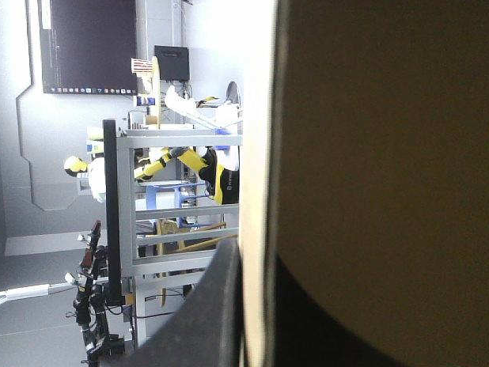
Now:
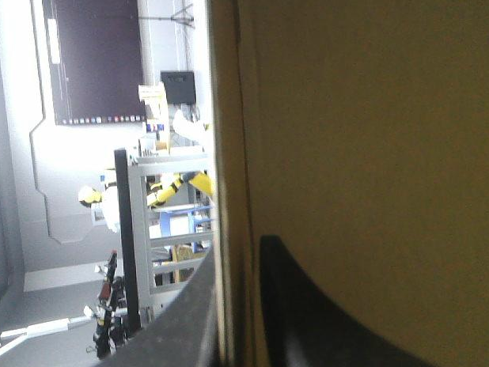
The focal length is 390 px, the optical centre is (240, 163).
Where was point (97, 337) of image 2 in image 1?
[78, 303]
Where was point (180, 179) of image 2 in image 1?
[169, 155]
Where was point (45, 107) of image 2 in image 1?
[34, 73]
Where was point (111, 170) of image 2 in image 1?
[98, 141]
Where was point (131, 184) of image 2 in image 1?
[119, 156]
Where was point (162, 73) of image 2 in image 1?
[156, 47]
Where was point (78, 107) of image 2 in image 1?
[68, 76]
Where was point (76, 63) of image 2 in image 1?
[68, 29]
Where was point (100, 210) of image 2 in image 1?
[85, 180]
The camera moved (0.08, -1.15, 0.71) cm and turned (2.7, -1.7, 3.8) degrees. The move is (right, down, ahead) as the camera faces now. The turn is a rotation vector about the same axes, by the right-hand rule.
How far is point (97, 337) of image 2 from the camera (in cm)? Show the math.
Match in image 1: (78, 303)
Lens distortion: small
Corrected for the turn = (78, 303) rotated by (-2.7, 1.7, -3.8) degrees = (99, 333)
Shift in y = 333 - 337 = -4 px, too small to triangulate
Estimated depth: about 178.4 cm
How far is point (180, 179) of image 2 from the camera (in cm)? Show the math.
Match in image 1: (169, 155)
Lens distortion: small
Corrected for the turn = (169, 155) rotated by (-2.7, 1.7, -3.8) degrees = (181, 178)
Shift in x = 181 - 180 = 1 px, too small to triangulate
Estimated depth: about 342.2 cm
